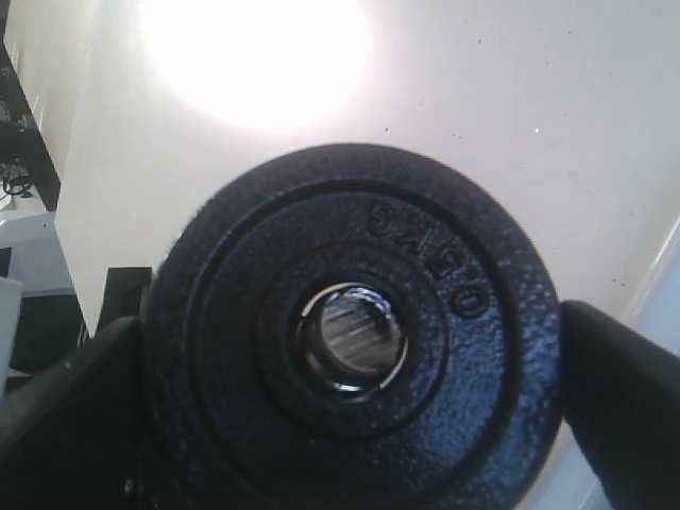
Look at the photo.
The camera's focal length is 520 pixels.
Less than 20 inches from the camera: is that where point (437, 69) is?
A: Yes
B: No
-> A
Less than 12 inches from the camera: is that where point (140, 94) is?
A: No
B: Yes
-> A
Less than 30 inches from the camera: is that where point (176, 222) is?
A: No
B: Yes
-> B
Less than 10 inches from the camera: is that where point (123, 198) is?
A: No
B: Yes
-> A
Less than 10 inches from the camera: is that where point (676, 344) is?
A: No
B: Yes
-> B
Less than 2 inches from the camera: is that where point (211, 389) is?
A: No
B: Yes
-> A
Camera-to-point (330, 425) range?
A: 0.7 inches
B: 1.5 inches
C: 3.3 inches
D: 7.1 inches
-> C
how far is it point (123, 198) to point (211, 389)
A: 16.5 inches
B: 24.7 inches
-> B
